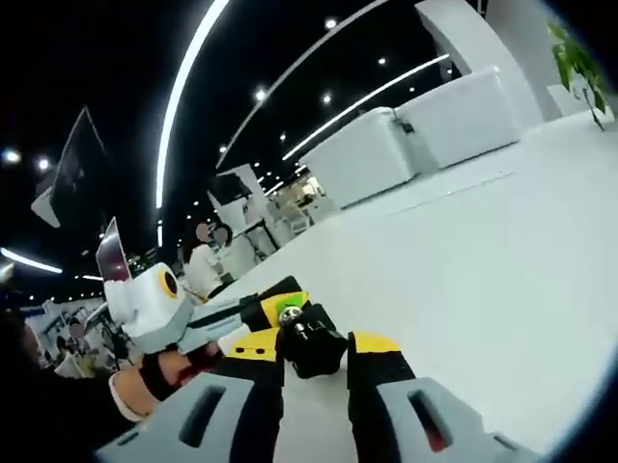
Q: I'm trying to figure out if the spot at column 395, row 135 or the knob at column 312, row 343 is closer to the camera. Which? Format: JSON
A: {"estimate": "knob at column 312, row 343"}
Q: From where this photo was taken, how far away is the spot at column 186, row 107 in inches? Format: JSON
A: {"estimate_in": 83.7}
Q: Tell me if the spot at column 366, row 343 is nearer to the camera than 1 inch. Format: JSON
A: {"estimate": false}
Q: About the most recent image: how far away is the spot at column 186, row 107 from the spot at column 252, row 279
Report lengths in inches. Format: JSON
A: {"estimate_in": 122.4}
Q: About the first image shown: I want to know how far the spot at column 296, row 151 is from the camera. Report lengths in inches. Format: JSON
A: {"estimate_in": 185.0}
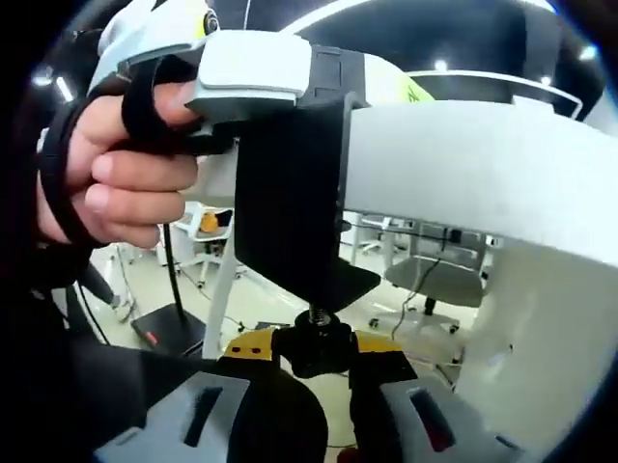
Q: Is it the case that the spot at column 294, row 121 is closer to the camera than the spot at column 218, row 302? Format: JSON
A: {"estimate": true}
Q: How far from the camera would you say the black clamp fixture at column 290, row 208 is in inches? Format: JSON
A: {"estimate_in": 2.1}
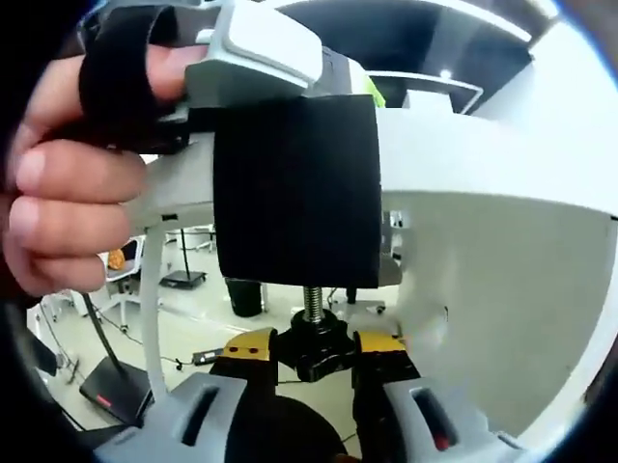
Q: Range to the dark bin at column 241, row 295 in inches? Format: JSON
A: {"estimate_in": 51.8}
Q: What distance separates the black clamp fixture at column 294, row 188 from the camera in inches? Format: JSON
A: {"estimate_in": 2.1}
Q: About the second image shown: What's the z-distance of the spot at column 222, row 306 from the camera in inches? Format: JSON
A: {"estimate_in": 25.7}
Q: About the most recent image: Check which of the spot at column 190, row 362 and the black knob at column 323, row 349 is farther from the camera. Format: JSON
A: {"estimate": "spot at column 190, row 362"}
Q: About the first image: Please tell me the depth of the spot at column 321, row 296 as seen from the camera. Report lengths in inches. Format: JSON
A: {"estimate_in": 9.4}
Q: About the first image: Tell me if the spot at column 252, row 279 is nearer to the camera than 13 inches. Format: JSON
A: {"estimate": false}
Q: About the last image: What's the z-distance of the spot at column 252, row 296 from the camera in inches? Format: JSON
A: {"estimate_in": 53.1}
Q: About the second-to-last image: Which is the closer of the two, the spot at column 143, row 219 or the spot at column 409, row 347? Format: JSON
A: {"estimate": "spot at column 143, row 219"}
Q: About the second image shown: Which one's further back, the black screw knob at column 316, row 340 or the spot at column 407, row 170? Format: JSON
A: {"estimate": "black screw knob at column 316, row 340"}
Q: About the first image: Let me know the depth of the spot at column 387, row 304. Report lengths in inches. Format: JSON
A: {"estimate_in": 6.3}
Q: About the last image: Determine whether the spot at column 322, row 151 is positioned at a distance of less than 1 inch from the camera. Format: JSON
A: {"estimate": false}
